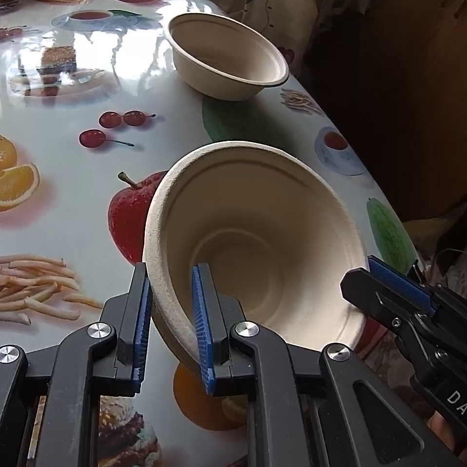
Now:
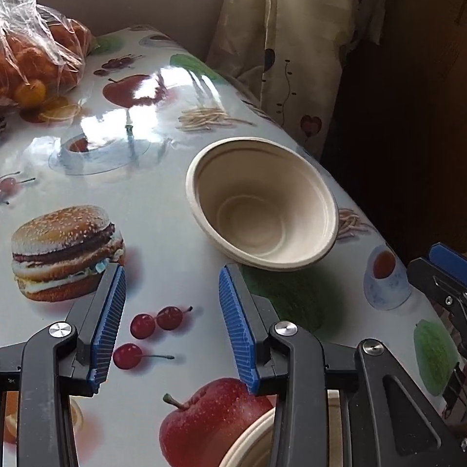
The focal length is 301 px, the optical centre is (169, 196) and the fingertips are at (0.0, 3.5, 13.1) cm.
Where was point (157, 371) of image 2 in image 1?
[117, 153]
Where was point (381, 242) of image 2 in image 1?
[334, 127]
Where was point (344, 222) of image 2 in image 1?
[299, 100]
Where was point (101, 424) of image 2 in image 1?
[53, 188]
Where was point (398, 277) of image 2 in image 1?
[350, 155]
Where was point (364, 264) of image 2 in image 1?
[316, 132]
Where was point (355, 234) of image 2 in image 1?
[308, 110]
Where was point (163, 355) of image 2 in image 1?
[124, 142]
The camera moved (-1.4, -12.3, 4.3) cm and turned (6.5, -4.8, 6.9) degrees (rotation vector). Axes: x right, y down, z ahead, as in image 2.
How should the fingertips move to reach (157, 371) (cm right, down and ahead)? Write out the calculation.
Match in image 1: (117, 153)
Lens distortion: too large to triangulate
Depth: about 18.0 cm
Right of the camera: about -0.8 cm
Down from the camera: about 12.0 cm
From the fingertips = (right, down, depth) - fingertips = (-0.8, 12.0, 18.0) - (0.0, 3.5, 13.1) = (-0.8, 8.5, 4.9) cm
If I closed now, would that point be between the fingertips? no
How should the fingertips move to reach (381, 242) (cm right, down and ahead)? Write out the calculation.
Match in image 1: (334, 127)
Lens distortion: too large to triangulate
Depth: about 26.6 cm
Right of the camera: about 23.1 cm
Down from the camera: about 5.0 cm
From the fingertips = (right, down, depth) - fingertips = (23.1, 5.0, 26.6) - (0.0, 3.5, 13.1) = (23.1, 1.5, 13.5) cm
If I closed now, would that point be between the fingertips? no
